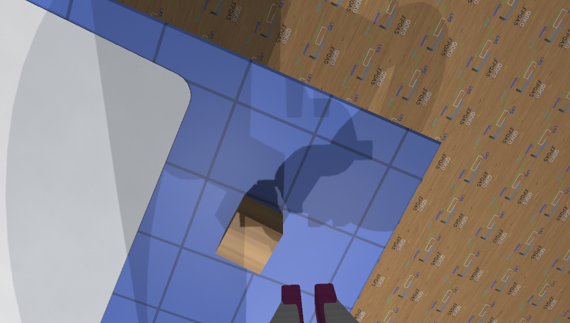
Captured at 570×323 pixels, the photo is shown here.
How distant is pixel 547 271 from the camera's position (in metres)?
1.081

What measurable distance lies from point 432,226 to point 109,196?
1.099 metres

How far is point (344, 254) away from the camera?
0.651 feet

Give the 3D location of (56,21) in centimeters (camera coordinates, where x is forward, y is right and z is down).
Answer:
(16.4, -13.3, -8.1)

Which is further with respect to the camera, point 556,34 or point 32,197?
point 556,34

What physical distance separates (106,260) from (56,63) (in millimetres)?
131

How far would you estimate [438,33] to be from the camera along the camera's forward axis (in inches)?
35.32

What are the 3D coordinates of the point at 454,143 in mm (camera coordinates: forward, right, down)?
(973, 586, -61)

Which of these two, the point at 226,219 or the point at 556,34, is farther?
the point at 556,34

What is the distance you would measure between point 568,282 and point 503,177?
1.751 ft

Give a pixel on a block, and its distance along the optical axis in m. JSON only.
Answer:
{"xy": [251, 235], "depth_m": 0.163}

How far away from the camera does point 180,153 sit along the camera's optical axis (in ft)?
0.598

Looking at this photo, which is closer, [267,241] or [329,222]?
[267,241]

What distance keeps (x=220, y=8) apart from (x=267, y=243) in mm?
906

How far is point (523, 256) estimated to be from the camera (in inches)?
42.01

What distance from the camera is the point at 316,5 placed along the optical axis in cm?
87.8

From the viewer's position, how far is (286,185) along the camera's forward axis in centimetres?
18.7

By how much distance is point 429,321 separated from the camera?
1.127 meters
